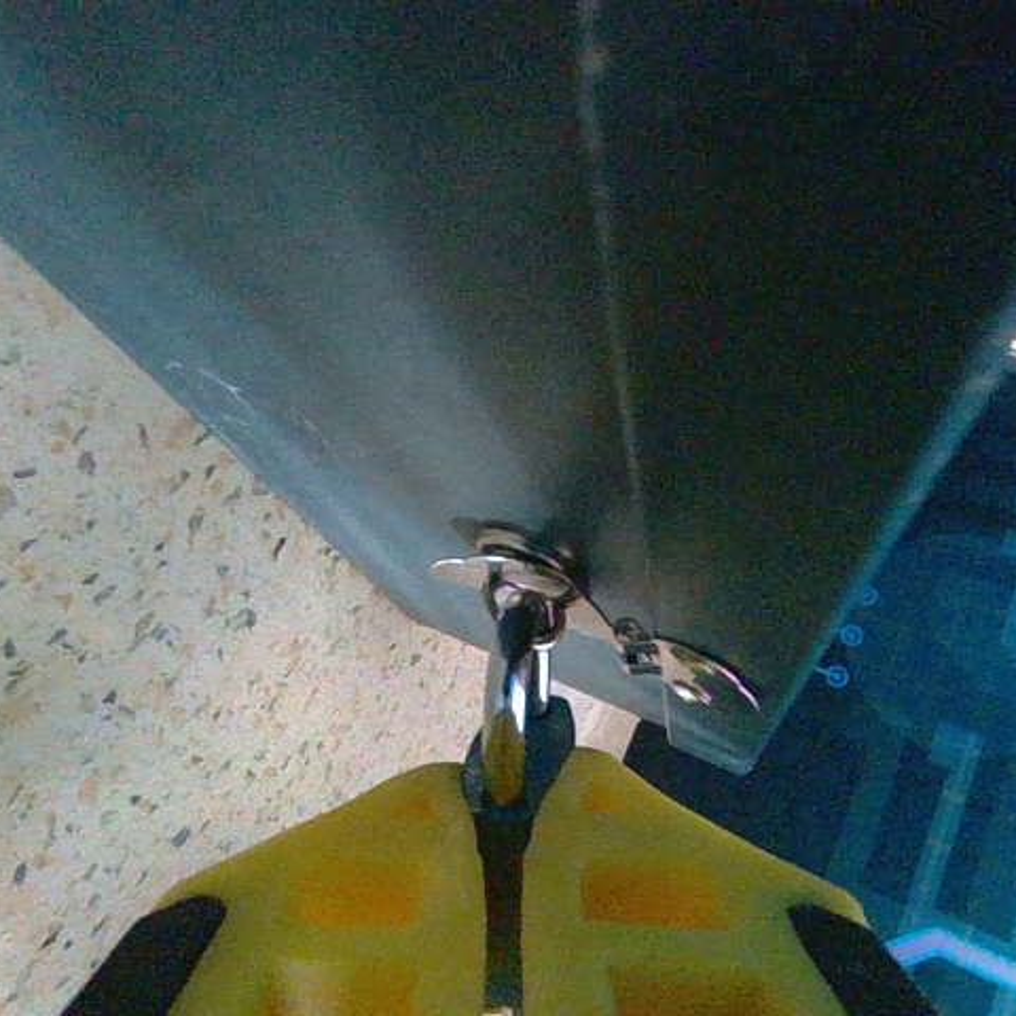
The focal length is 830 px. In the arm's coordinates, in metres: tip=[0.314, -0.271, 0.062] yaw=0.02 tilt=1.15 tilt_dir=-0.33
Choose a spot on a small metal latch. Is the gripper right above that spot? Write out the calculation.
Small metal latch: pixel (511, 568)
Going straight down, the gripper lands at: (163, 646)
Offset right in the image ≈ 0.017 m
Offset up in the image ≈ 0.020 m
Image right, in the arm's axes = (cos(yaw), sin(yaw)) = (cos(0.02), sin(0.02)) = (1.000, 0.020)
Image up, in the arm's axes = (-sin(yaw), cos(yaw)) = (-0.020, 1.000)
Move = offset right × image right + offset up × image up = 0.017 × (1.000, 0.020) + 0.020 × (-0.020, 1.000) = (0.017, 0.020) m
Goal = tip + move = (0.314, -0.271) + (0.017, 0.020) = (0.331, -0.251) m
Length of the move = √(0.017² + 0.020²) = 0.026 m
Lined up (within 0.02 m)? 0.026 ≥ 0.02, so no
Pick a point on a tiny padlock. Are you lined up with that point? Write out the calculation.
Tiny padlock: pixel (511, 686)
Going straight down, the gripper lands at: (163, 646)
Offset right in the image ≈ 0.006 m
Offset up in the image ≈ 0.015 m (as if seen from straight overhead; perspective puts the point's pixel below the landing spot)
Image right, in the arm's axes = (cos(yaw), sin(yaw)) = (cos(0.02), sin(0.02)) = (1.000, 0.020)
Image up, in the arm's axes = (-sin(yaw), cos(yaw)) = (-0.020, 1.000)
Move = offset right × image right + offset up × image up = 0.006 × (1.000, 0.020) + 0.015 × (-0.020, 1.000) = (0.006, 0.015) m
Goal = tip + move = (0.314, -0.271) + (0.006, 0.015) = (0.320, -0.256) m
Length of the move = √(0.006² + 0.015²) = 0.016 m
Lined up (within 0.02 m)? 0.016 < 0.02, so yes
